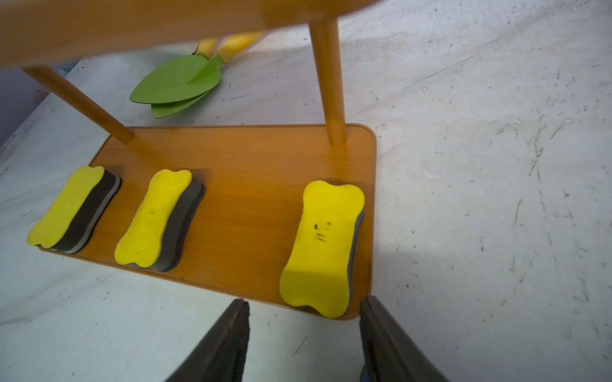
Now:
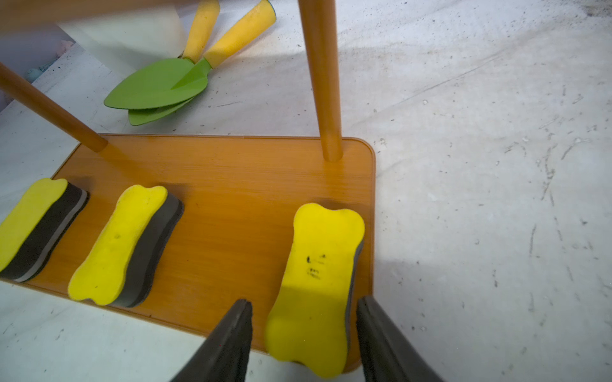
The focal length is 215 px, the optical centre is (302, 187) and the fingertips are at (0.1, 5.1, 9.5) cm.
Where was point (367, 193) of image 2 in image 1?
[368, 173]
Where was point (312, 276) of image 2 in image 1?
[319, 240]
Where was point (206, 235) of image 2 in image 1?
[226, 212]
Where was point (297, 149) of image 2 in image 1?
[305, 135]
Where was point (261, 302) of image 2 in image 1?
[276, 265]
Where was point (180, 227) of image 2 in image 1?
[203, 206]
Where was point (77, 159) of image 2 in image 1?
[108, 149]
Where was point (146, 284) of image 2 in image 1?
[177, 253]
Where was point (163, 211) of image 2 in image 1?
[189, 191]
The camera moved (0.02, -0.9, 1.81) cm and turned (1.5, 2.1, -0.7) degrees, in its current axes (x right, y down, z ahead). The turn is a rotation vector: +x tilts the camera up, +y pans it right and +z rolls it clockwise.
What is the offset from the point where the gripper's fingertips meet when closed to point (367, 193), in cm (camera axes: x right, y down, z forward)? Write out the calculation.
Match in image 1: (368, 173)
Lens distortion: small
Corrected for the turn = (368, 173) rotated by (-1.5, -2.1, 0.7) degrees = (360, 180)
Disparity in y = 180 - 193 = -13 px
Pixels from centre = 180 - 187 = -7 px
Depth = (focal length * move down - pixels from centre * move ahead) / disparity = (215 * (-0.9) - (-7) * 1.81) / (-13) = (-193.5 - (-12.67)) / (-13) = -180.83 / (-13) = 13.9 cm
Right of the camera = (x - centre x) * depth / focal length = (367 - 302) * 13.9 / 215 = 4.2 cm
Down from the camera = (y - centre y) * depth / focal length = (193 - 187) * 13.9 / 215 = 0.4 cm
From the fingertips = (right, down, depth) - fingertips = (4.2, 0.4, 13.9) - (0.1, 5.1, 9.5) = (4.1, -4.7, 4.4) cm
Would closing now pinch that exact spot? no
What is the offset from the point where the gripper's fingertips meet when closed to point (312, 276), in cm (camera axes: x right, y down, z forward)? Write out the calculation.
Match in image 1: (319, 240)
Lens distortion: small
Corrected for the turn = (319, 240) rotated by (-1.5, -2.1, 0.7) degrees = (310, 246)
Disparity in y = 246 - 276 = -30 px
Pixels from centre = 246 - 187 = 59 px
Depth = (focal length * move down - pixels from centre * move ahead) / disparity = (215 * (-0.9) - 59 * 1.81) / (-30) = (-193.5 - 106.79) / (-30) = -300.29 / (-30) = 10.0 cm
Right of the camera ≈ 0.5 cm
Down from the camera ≈ 3.9 cm
From the fingertips = (right, down, depth) - fingertips = (0.5, 3.9, 10.0) - (0.1, 5.1, 9.5) = (0.4, -1.2, 0.5) cm
Would closing now pinch that exact spot? maybe
